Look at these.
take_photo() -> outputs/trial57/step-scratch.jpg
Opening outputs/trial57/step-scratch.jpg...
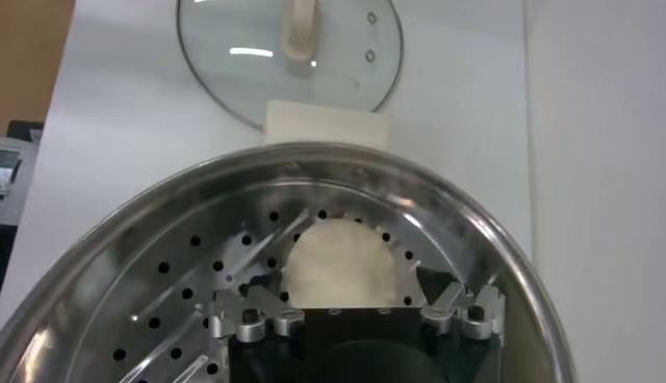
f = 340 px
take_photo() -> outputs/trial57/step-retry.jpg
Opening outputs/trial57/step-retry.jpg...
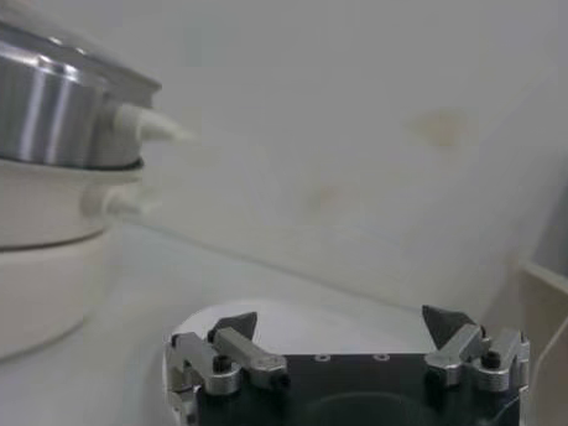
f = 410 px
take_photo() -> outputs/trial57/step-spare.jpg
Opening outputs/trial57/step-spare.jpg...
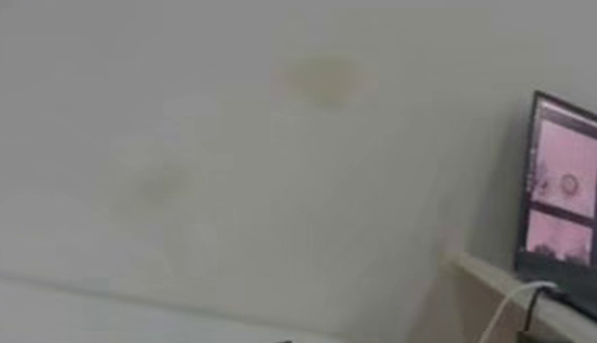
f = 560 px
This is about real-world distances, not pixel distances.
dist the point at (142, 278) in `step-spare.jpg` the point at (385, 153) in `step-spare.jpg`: 0.35 metres
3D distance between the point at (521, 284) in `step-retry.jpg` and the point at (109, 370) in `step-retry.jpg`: 0.70 metres
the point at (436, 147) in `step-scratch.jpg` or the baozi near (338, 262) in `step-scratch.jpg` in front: the baozi near (338, 262) in `step-scratch.jpg`
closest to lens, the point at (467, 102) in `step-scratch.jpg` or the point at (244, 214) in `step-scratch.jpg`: the point at (244, 214) in `step-scratch.jpg`
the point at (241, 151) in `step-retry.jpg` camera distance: 0.69 metres
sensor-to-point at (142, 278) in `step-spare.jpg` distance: 0.69 metres
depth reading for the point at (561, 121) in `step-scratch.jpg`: 0.47 metres
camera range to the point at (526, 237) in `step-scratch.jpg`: 0.46 metres
